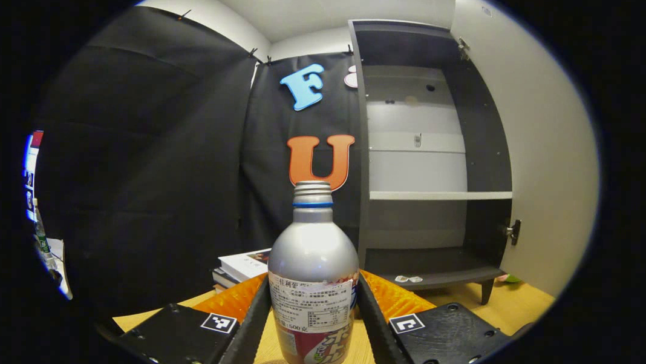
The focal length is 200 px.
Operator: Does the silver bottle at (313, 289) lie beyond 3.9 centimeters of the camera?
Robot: yes
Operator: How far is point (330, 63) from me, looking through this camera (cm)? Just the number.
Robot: 93.0
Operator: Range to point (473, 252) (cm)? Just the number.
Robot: 38.6
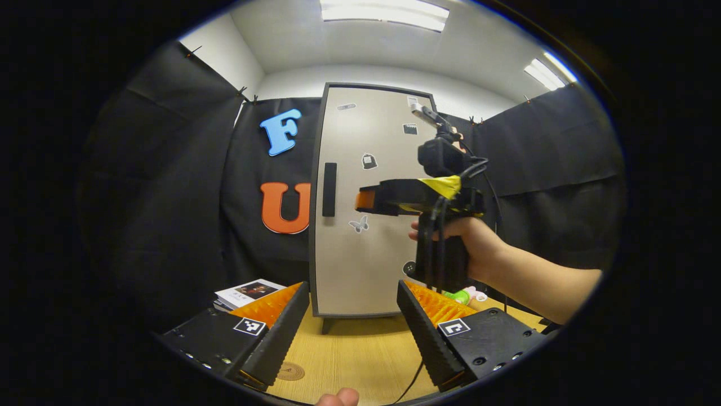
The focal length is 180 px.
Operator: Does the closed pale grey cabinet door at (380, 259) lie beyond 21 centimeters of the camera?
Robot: yes
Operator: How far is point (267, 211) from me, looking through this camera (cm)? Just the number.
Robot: 80.9
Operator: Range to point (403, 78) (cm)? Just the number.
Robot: 113.3
